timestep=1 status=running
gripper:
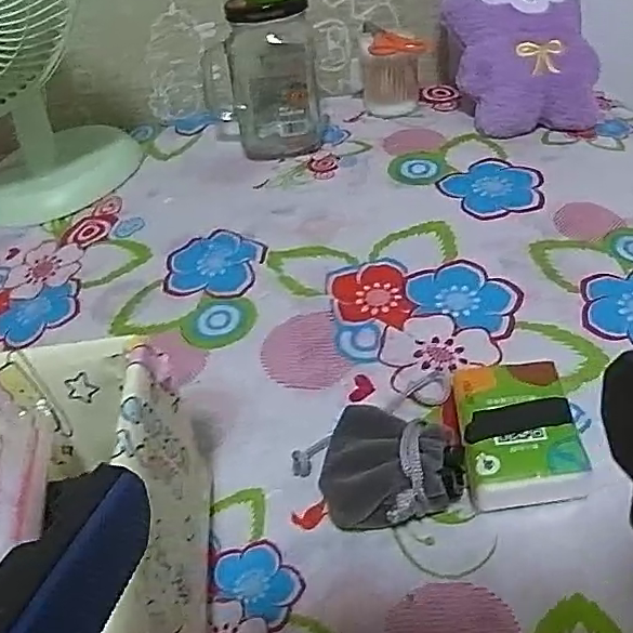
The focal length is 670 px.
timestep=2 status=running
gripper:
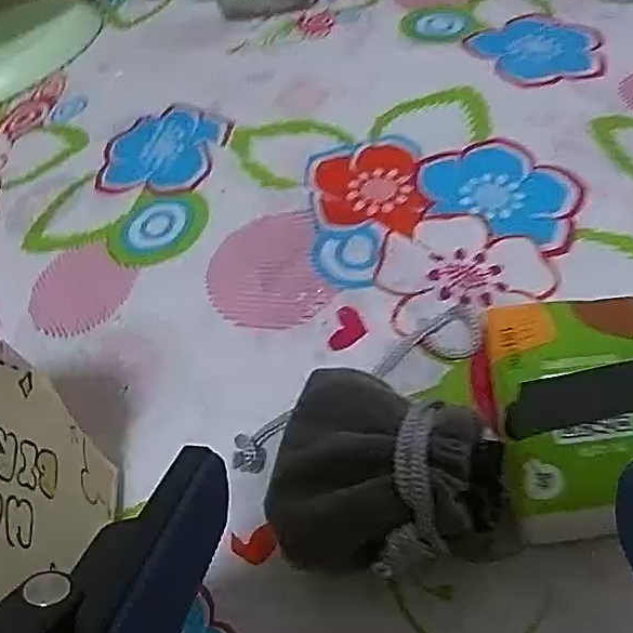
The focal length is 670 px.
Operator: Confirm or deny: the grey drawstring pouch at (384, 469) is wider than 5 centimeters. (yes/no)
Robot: yes
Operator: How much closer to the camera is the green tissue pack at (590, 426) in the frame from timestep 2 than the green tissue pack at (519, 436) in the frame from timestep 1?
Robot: 11.6 centimeters
